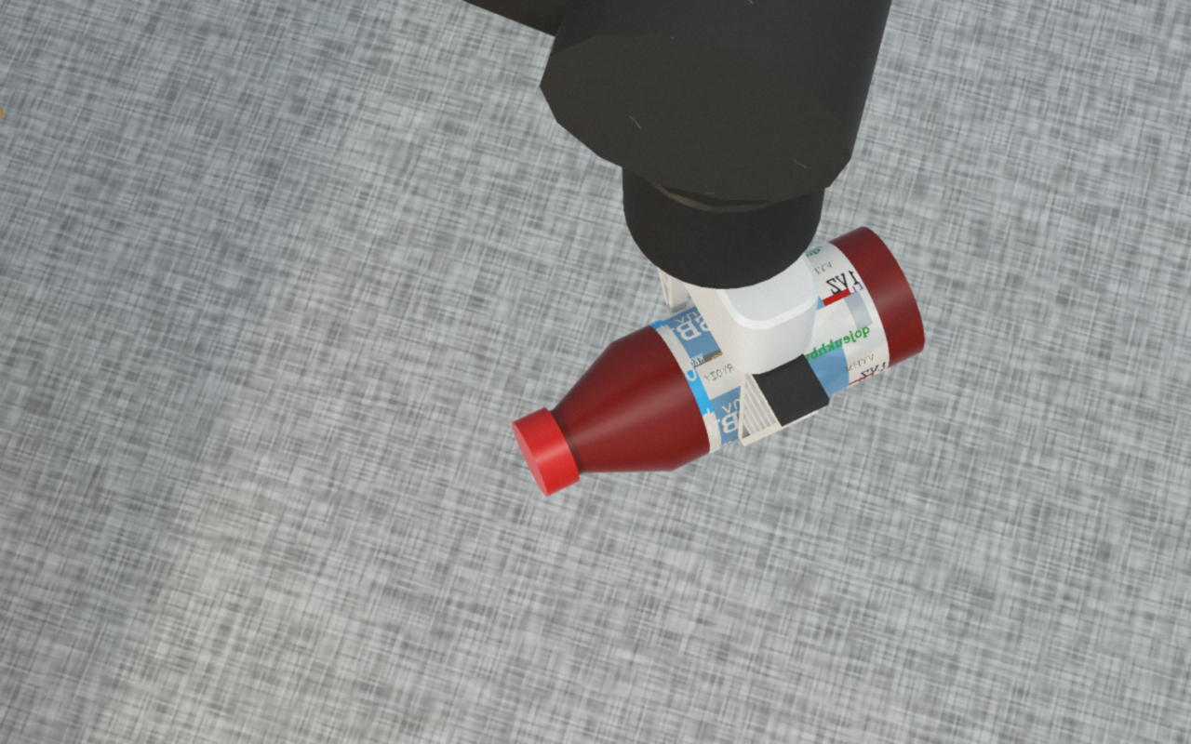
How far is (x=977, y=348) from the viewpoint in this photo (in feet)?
5.558

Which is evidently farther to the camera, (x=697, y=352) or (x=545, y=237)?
(x=545, y=237)

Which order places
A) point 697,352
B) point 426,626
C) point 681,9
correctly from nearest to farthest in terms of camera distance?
point 681,9
point 697,352
point 426,626

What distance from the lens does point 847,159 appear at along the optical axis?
547mm

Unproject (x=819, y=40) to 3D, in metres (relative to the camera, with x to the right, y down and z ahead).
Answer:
(0.053, -0.079, 0.526)

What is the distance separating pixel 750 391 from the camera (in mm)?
752

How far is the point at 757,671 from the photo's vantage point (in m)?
1.603

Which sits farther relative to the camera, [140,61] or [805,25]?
[140,61]

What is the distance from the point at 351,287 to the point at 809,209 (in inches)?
43.27

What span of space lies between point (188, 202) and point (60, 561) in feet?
0.999

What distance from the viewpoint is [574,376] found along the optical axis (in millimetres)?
1688

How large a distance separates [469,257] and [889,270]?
0.951m

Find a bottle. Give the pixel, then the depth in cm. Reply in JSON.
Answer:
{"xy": [694, 391], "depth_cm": 78.5}

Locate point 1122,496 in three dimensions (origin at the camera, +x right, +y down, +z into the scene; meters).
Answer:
(0.394, 0.093, 1.650)

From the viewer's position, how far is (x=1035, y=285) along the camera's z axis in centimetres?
171.3

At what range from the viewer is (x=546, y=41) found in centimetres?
179.6

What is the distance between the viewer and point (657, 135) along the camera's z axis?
56.3cm

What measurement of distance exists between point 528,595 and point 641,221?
3.259 feet
